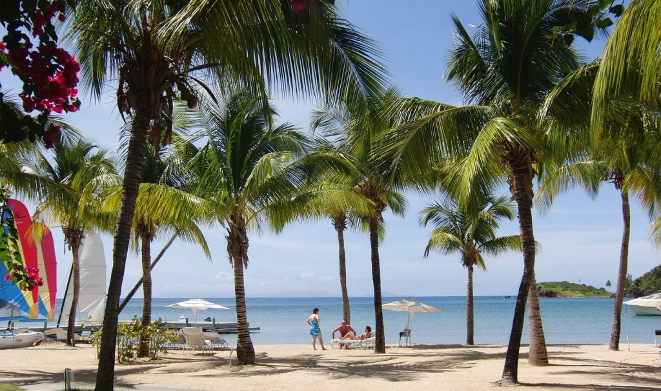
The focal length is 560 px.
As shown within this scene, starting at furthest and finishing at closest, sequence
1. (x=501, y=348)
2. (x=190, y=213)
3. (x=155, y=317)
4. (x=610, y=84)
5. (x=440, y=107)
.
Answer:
(x=155, y=317)
(x=501, y=348)
(x=190, y=213)
(x=440, y=107)
(x=610, y=84)

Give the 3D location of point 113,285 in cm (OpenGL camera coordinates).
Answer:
(-287, -119, -747)

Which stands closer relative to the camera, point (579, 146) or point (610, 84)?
point (610, 84)

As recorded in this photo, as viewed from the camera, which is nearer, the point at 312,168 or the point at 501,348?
the point at 312,168

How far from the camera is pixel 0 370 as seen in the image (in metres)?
13.7

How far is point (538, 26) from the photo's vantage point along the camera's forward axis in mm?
10195

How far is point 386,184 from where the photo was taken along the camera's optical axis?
32.5 feet

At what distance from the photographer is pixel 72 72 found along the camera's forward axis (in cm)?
349

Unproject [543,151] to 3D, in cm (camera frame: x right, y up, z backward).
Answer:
(387, 81, -1027)

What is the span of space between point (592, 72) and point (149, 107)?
22.7 feet

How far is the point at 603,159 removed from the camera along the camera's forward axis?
16.4m

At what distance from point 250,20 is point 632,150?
35.9 ft

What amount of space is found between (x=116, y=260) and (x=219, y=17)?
3559 mm

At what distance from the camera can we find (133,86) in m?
7.69

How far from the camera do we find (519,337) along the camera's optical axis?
31.2ft

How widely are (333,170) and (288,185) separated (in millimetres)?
1249

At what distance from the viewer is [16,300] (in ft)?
91.9

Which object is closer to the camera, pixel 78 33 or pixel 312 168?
pixel 78 33

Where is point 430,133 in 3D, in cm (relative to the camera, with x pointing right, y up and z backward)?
(179, 111, -1004)

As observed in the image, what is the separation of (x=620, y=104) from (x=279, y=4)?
651 centimetres

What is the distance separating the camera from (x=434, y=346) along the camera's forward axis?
21.2m

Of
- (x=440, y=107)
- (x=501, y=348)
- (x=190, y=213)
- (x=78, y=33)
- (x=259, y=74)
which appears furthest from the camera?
(x=501, y=348)

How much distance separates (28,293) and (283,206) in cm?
2025
